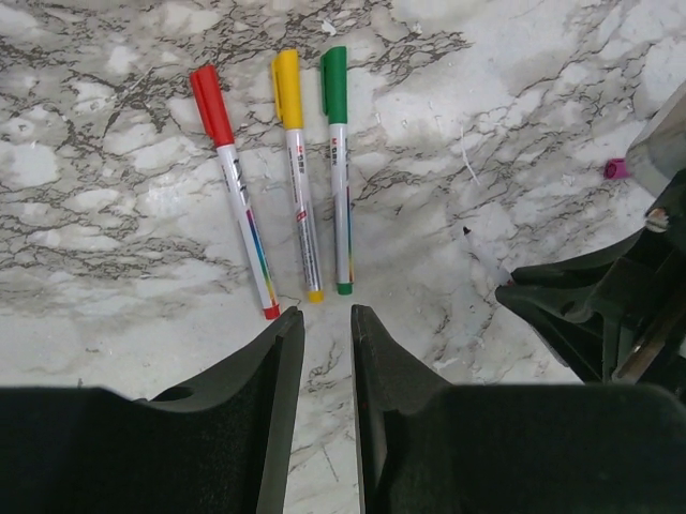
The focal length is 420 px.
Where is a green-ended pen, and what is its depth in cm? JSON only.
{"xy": [334, 61], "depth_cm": 23.1}
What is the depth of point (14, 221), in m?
0.209
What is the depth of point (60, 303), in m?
0.219
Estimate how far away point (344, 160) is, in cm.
24.1
